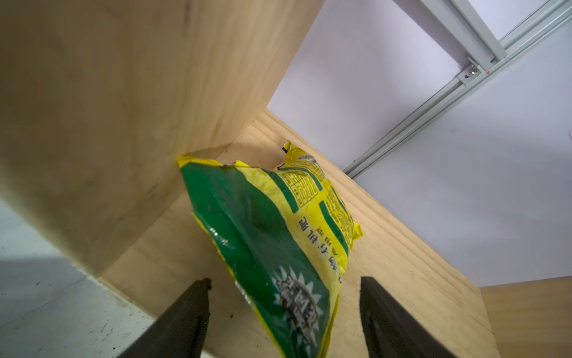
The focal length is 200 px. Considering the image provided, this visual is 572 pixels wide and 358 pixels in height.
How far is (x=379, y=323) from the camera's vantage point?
0.257ft

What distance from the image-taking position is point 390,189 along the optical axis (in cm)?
49.5

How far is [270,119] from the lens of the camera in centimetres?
23.2

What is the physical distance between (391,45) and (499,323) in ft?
1.22

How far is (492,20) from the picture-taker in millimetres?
304

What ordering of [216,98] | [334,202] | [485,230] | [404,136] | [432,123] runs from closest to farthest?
[216,98] → [334,202] → [485,230] → [432,123] → [404,136]

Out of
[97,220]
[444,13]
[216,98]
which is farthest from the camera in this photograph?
[444,13]

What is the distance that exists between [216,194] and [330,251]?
0.08m

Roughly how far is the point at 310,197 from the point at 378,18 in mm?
276

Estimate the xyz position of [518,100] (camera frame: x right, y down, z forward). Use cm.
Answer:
(38.3, -11.2, 32.4)

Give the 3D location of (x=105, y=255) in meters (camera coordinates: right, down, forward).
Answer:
(-0.081, 0.035, 0.092)

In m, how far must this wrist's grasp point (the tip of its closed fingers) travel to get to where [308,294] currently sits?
0.01

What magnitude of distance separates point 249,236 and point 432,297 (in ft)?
0.80

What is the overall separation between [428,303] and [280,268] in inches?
8.38

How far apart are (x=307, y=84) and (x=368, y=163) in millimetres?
305

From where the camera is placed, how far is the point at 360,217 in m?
0.23

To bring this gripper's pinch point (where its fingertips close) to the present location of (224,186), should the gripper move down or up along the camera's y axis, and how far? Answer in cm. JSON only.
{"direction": "up", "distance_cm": 4.5}

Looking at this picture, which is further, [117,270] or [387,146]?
[387,146]

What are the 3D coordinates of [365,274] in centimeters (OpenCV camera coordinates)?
(7.8, 8.8, 18.9)

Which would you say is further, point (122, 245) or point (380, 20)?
point (380, 20)

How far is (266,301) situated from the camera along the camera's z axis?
8.5 centimetres

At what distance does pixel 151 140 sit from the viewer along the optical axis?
6.5 cm

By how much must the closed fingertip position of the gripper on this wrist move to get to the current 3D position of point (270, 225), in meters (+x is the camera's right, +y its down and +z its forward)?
(-0.007, -0.025, 0.012)

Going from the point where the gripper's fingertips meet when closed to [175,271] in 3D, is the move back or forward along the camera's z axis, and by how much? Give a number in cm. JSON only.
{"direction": "forward", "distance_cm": 2.2}

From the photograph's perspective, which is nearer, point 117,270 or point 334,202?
point 117,270

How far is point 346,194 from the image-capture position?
234 mm

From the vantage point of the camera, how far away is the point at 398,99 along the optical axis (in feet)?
1.32
